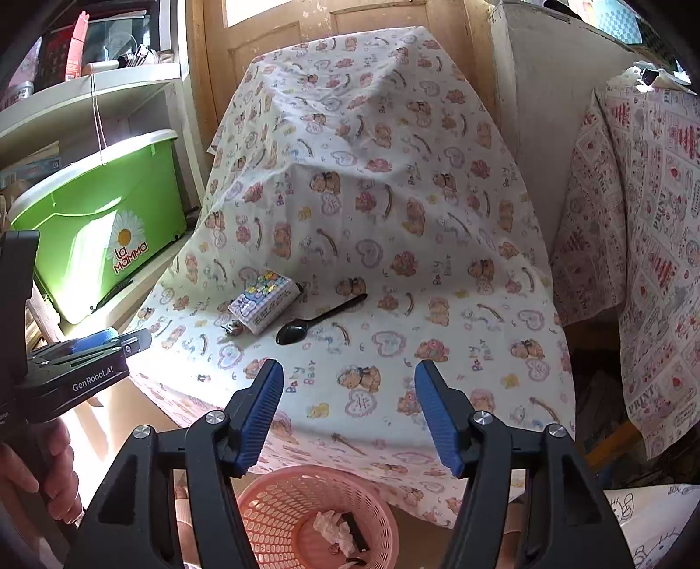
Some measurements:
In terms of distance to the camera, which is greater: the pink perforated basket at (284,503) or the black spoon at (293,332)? pink perforated basket
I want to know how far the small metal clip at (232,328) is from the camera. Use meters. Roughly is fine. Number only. 0.29
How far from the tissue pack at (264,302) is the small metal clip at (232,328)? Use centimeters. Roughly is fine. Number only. 6
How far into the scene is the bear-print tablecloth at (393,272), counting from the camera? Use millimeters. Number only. 325
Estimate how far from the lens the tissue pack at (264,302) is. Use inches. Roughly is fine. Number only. 11
